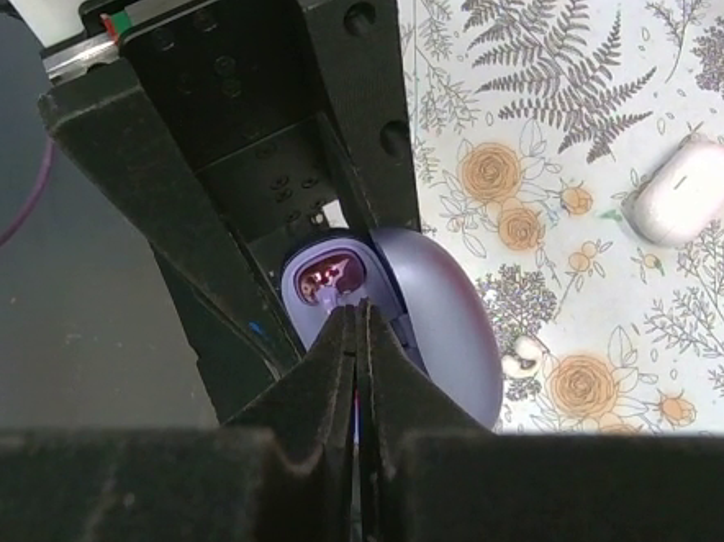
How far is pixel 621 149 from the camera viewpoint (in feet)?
1.308

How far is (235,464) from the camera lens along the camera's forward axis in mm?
34

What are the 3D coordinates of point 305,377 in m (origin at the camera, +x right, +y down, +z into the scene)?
(-0.009, 0.016, 0.099)

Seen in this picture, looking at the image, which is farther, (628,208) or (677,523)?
(628,208)

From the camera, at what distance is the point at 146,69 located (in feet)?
0.460

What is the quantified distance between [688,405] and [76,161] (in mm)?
376

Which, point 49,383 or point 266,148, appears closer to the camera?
point 266,148

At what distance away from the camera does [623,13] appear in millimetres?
399

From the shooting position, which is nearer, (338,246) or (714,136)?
(338,246)

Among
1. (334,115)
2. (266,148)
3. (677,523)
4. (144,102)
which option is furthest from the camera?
(266,148)

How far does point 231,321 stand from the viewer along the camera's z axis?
0.560 feet

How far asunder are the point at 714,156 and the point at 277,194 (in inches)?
11.21

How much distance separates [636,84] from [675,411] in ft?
0.666

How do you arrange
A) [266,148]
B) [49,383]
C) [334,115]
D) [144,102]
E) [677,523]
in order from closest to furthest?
[677,523]
[144,102]
[334,115]
[266,148]
[49,383]

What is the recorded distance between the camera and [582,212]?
0.405 metres

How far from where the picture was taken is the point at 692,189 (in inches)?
14.40

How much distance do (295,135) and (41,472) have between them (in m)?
0.158

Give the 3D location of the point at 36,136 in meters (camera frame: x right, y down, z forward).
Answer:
(-0.264, -0.109, 0.514)

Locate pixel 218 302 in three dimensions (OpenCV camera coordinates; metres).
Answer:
(-0.036, 0.008, 0.164)

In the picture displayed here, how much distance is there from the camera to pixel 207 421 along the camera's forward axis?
47.2cm

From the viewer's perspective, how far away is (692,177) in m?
0.366

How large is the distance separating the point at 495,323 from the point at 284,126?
27.3cm

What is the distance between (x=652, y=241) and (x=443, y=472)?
402mm
